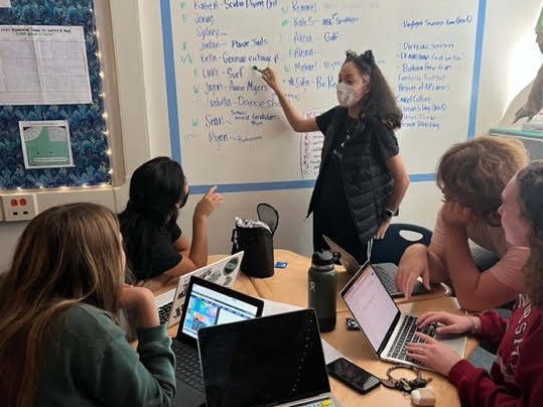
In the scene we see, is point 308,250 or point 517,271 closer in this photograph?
point 517,271

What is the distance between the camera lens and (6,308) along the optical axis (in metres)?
0.97

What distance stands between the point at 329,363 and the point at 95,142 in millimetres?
1720

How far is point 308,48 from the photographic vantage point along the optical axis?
2.55 meters

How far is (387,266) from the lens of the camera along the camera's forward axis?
6.14 feet

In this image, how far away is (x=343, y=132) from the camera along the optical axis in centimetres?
235

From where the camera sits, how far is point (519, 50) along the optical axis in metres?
2.83

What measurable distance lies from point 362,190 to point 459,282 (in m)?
0.91

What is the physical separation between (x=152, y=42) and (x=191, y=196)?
799 millimetres

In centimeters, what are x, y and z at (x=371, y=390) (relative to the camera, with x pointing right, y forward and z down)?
(23, 108, 43)

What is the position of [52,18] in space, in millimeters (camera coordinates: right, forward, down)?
(-994, 2210, -841)

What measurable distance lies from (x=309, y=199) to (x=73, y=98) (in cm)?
134

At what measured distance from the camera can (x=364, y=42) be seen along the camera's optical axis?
2.62 m

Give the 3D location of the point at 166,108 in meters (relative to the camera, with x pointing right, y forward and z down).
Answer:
(-0.54, 2.46, -0.49)

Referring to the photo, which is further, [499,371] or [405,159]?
[405,159]

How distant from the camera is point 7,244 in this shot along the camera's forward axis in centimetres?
238

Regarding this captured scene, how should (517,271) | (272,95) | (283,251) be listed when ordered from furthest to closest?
(272,95), (283,251), (517,271)

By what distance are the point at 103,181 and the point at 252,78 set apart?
94cm

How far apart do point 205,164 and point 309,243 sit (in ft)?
2.53

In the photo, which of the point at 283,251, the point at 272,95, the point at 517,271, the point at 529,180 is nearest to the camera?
the point at 529,180

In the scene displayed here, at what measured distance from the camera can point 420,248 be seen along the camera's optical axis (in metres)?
1.65

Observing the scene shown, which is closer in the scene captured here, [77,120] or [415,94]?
[77,120]

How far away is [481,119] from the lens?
2889 mm
